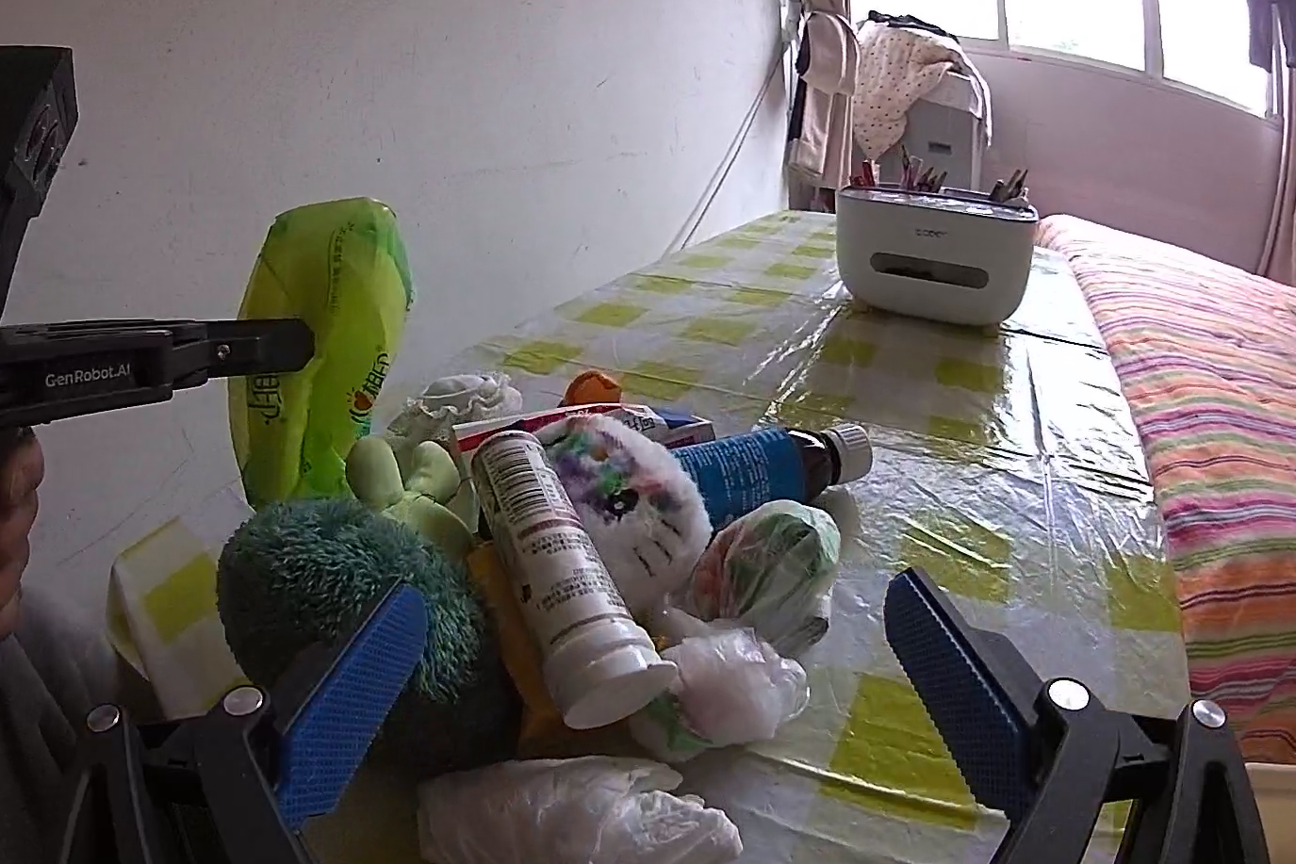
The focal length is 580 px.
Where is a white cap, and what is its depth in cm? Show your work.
Location: (851, 442)
Edge pixels: (840, 423), (860, 478)
Size in pixels = sqrt((860 - 840)**2 + (478 - 423)**2) = 59 px
Actual size ~ 3.0 cm
Distance = focal length * actual size / size in pixels = 580 * 3.0 / 59 = 29.5 cm
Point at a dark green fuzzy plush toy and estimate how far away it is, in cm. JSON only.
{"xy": [306, 565], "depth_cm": 13.1}
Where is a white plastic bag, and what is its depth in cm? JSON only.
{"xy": [736, 689], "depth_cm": 15.3}
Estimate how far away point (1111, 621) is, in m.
0.192
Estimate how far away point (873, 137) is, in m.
1.832
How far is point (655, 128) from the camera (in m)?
1.036
